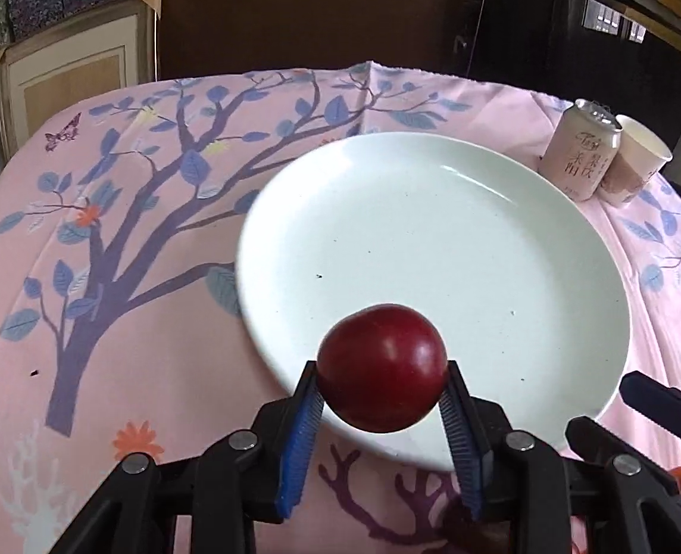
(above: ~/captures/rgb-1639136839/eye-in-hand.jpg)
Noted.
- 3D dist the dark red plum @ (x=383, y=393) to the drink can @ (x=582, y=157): 11.9 inches
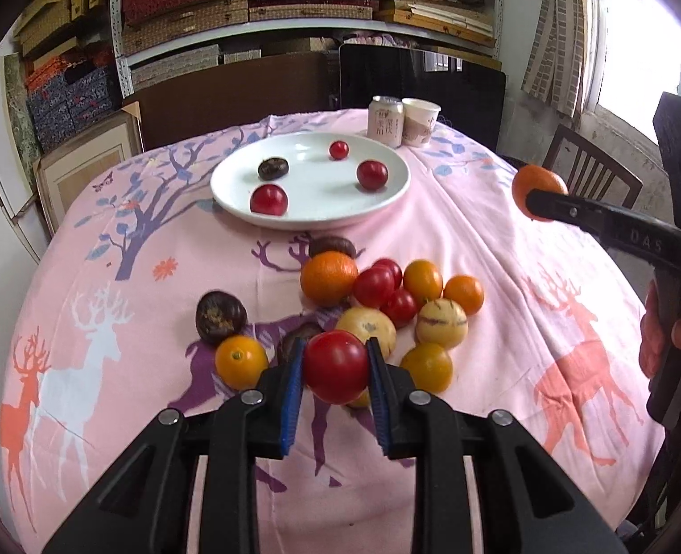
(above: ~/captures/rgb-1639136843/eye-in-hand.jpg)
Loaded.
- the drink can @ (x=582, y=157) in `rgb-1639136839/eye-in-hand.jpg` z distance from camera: 10.5 inches
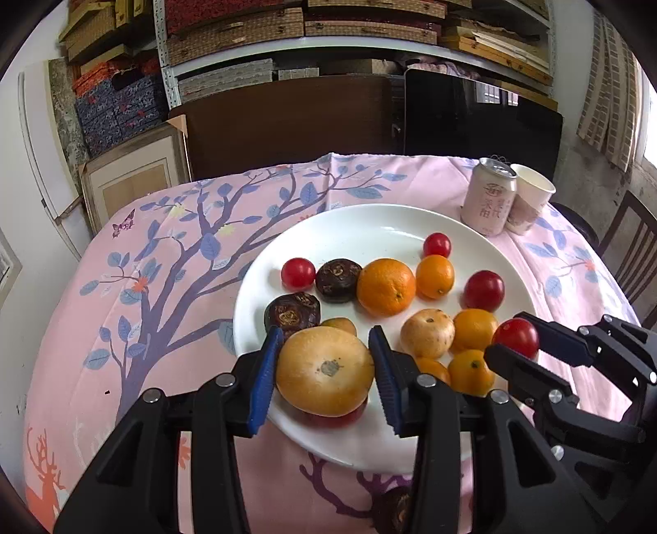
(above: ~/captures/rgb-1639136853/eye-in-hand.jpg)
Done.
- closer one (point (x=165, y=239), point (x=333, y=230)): Point (x=333, y=230)
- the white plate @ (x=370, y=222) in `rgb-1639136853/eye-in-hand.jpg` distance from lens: 10.7 inches
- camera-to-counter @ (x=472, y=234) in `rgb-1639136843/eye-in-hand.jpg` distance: 11.6 inches
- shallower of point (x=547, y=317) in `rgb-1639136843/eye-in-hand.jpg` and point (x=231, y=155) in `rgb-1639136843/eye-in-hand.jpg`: Point (x=547, y=317) in `rgb-1639136843/eye-in-hand.jpg`
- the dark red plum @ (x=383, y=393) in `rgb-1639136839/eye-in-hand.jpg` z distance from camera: 3.7 inches
